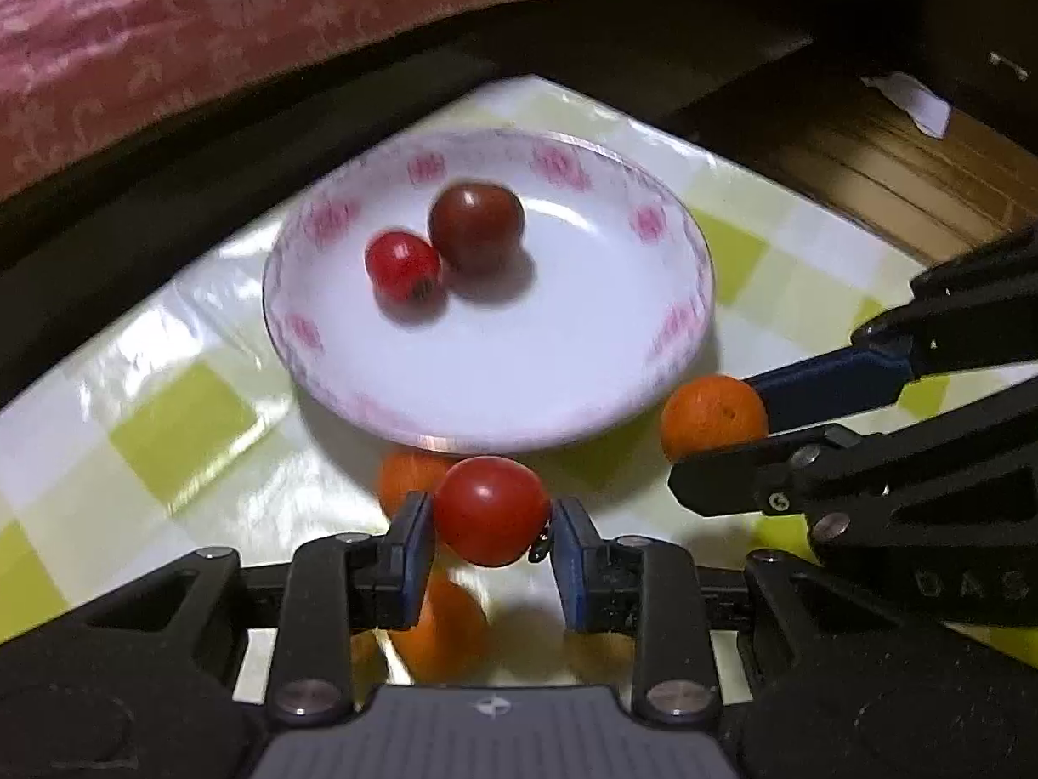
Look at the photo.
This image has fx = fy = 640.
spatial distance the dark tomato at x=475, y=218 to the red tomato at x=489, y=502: 14.4 cm
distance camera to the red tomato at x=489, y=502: 14.4 cm
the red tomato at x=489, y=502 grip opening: 2.6 cm
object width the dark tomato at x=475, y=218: 4.0 cm
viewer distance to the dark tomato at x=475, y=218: 25.6 cm
